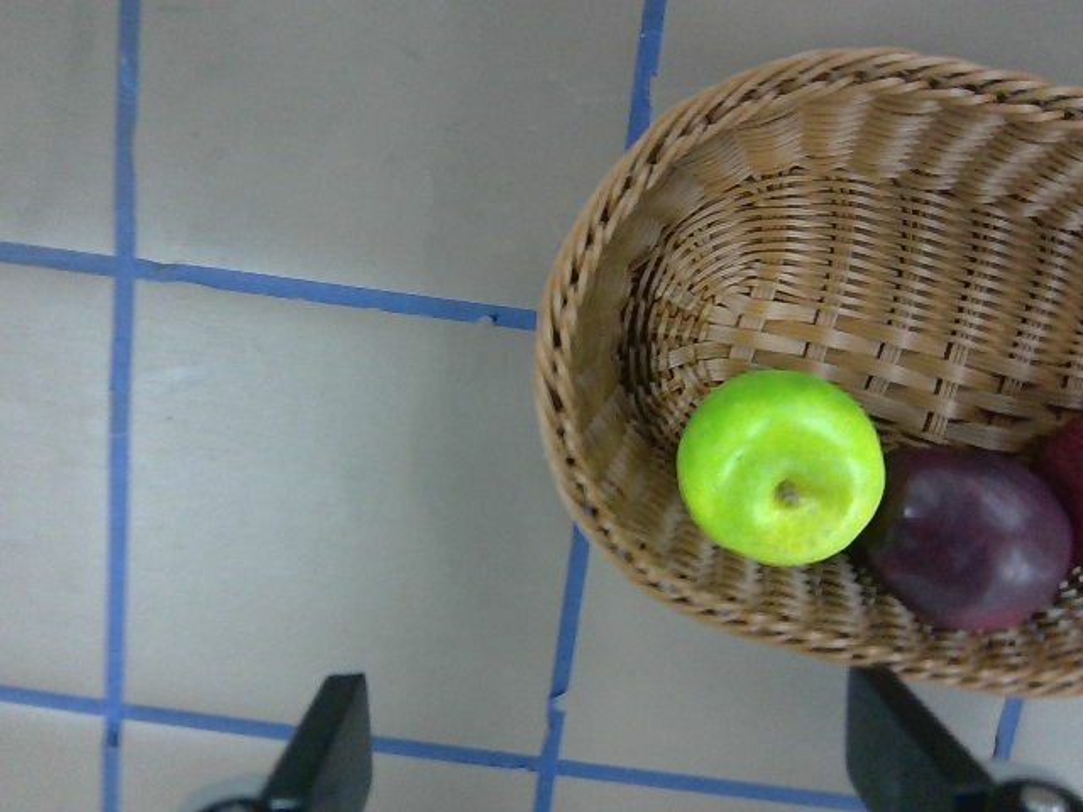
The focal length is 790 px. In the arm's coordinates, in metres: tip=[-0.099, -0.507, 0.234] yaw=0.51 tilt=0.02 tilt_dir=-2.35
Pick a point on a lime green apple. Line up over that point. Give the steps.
Lime green apple: pixel (780, 455)
Going straight down, the gripper lands at: (582, 498)
Offset right in the image ≈ 0.078 m
Offset up in the image ≈ 0.018 m
Image right, in the arm's axes = (cos(yaw), sin(yaw)) = (cos(0.51), sin(0.51)) = (0.873, 0.488)
Image up, in the arm's axes = (-sin(yaw), cos(yaw)) = (-0.488, 0.873)
Move = offset right * image right + offset up * image up = 0.078 * (0.873, 0.488) + 0.018 * (-0.488, 0.873) = (0.059, 0.054) m
Target = tip + move = (-0.099, -0.507) + (0.059, 0.054) = (-0.040, -0.453) m
Length of the move = sqrt(0.059^2 + 0.054^2) = 0.080 m
Lined up before moving (within 0.02 m)? 0.080 >= 0.02, so no
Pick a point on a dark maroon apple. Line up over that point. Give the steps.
Dark maroon apple: pixel (968, 537)
Going straight down, the gripper lands at: (582, 498)
Offset right in the image ≈ 0.155 m
Offset up in the image ≈ -0.017 m
Image right, in the arm's axes = (cos(yaw), sin(yaw)) = (cos(0.51), sin(0.51)) = (0.873, 0.488)
Image up, in the arm's axes = (-sin(yaw), cos(yaw)) = (-0.488, 0.873)
Move = offset right * image right + offset up * image up = 0.155 * (0.873, 0.488) + (-0.017) * (-0.488, 0.873) = (0.144, 0.061) m
Target = tip + move = (-0.099, -0.507) + (0.144, 0.061) = (0.045, -0.446) m
Length of the move = sqrt(0.144^2 + 0.061^2) = 0.156 m
Lined up before moving (within 0.02 m)? 0.156 >= 0.02, so no
